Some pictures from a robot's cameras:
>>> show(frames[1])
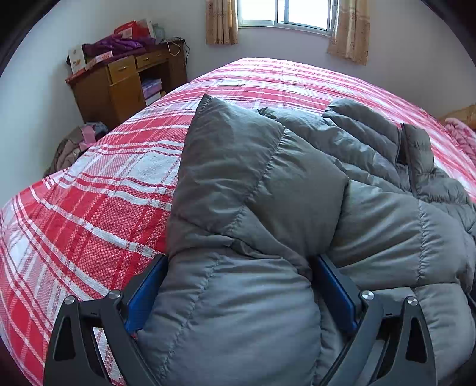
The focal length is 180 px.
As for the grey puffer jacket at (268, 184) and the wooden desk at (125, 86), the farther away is the wooden desk.
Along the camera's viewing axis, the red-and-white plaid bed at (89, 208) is 134 millimetres out.
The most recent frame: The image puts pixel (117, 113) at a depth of 979 millimetres.
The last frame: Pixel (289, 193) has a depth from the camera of 83 millimetres.
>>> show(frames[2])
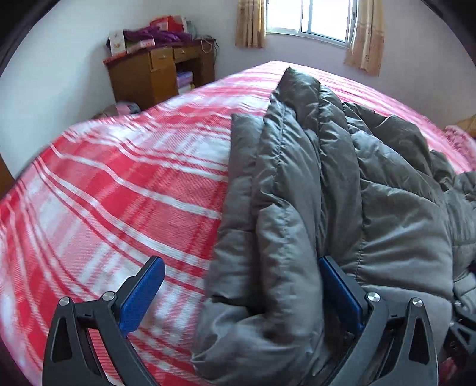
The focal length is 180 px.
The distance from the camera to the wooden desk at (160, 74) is 1058 millimetres.
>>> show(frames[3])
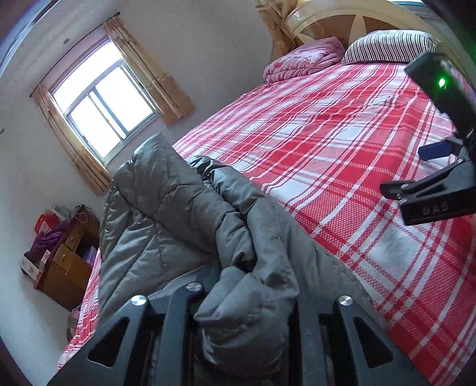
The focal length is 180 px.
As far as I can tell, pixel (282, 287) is 88 millimetres from the camera.
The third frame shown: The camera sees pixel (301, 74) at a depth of 873 millimetres.
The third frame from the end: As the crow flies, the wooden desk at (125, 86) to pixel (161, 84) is 621 millimetres.
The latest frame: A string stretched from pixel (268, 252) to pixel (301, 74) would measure 1188 millimetres.
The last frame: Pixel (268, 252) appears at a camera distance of 110 millimetres.
